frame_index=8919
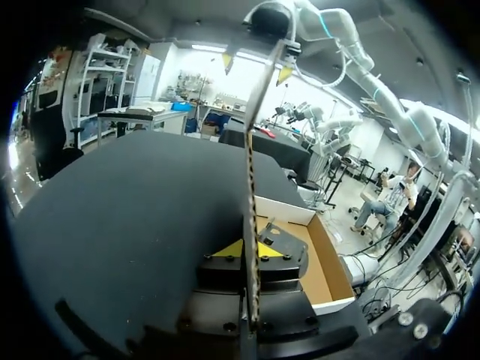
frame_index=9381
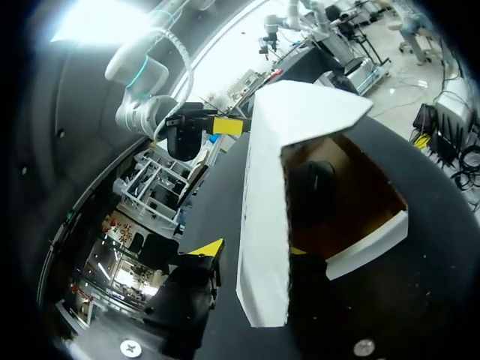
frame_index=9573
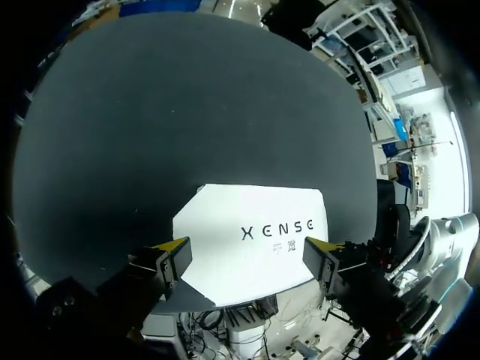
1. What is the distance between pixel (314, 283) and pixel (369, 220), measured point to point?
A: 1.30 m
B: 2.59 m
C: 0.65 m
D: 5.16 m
A
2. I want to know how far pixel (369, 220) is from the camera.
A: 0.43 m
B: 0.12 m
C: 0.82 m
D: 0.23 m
A
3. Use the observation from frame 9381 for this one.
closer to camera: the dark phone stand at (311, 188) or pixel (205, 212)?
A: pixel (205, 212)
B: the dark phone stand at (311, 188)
B
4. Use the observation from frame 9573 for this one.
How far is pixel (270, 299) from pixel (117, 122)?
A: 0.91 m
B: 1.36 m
B
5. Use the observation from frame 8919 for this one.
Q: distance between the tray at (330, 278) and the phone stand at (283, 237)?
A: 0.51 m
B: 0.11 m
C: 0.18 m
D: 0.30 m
B
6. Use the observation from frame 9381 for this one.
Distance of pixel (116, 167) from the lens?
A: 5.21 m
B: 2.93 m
B
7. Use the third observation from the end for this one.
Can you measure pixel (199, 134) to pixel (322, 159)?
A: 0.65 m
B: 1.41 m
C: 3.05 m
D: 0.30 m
C
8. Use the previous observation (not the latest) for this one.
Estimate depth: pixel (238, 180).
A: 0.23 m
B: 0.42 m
B
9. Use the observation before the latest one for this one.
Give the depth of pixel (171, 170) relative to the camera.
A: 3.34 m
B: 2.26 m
A
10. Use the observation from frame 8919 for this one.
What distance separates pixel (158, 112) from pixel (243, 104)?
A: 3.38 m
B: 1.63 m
A
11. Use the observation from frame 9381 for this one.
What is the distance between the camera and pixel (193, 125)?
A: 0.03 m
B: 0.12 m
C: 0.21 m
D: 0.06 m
C
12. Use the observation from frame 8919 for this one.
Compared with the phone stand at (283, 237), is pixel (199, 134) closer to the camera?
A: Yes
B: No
B
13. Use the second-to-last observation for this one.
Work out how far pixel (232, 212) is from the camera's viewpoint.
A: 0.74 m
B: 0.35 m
B
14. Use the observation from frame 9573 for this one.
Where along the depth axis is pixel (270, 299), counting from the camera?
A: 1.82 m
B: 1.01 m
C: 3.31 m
B
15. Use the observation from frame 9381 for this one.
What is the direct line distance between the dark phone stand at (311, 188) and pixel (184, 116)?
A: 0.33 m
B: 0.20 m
B
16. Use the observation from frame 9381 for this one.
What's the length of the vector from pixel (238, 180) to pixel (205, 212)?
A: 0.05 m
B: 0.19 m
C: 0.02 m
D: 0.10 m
B
